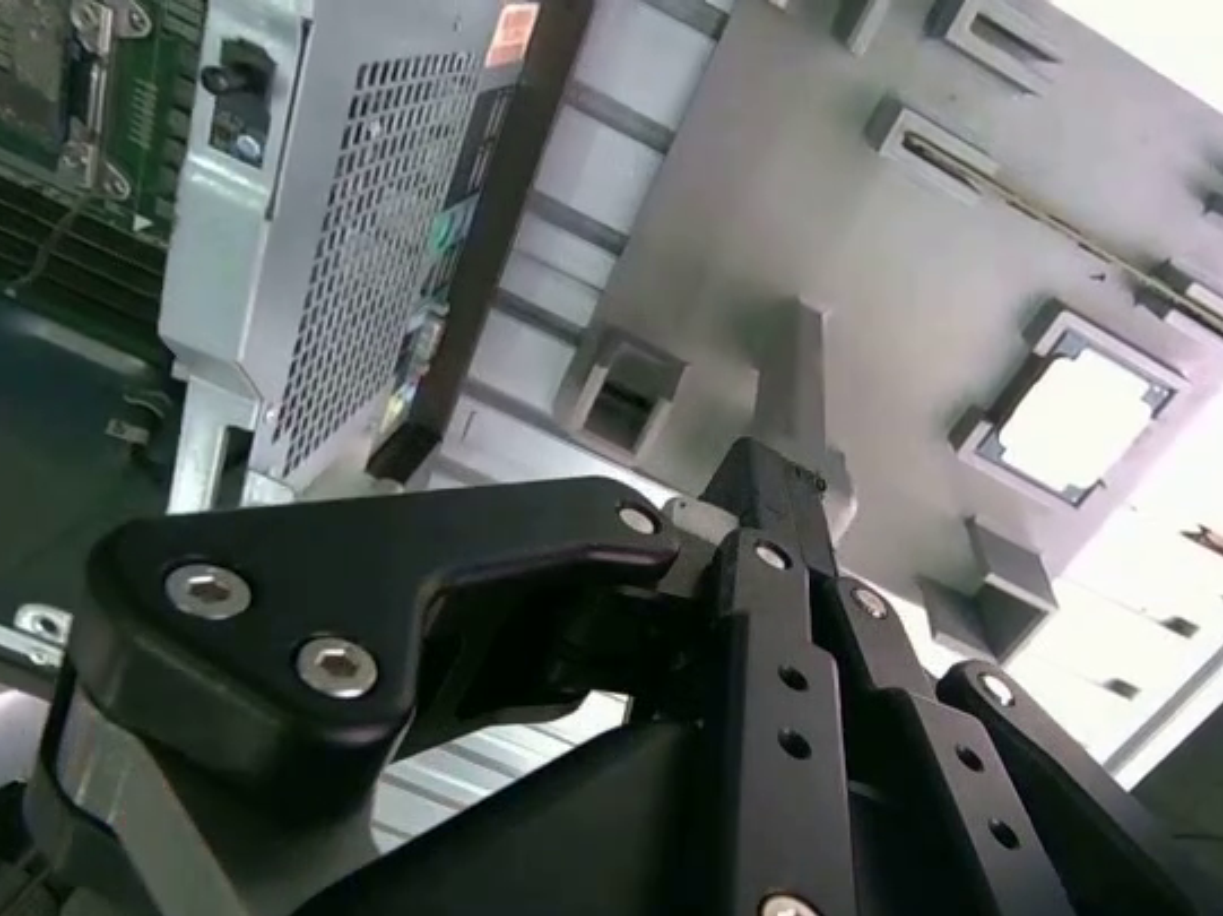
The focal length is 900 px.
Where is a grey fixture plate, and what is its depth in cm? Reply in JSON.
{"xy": [774, 204], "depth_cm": 31.2}
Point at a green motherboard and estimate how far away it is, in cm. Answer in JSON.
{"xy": [89, 80], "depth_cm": 29.5}
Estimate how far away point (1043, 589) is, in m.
0.34
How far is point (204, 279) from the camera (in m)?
0.17
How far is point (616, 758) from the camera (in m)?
0.08
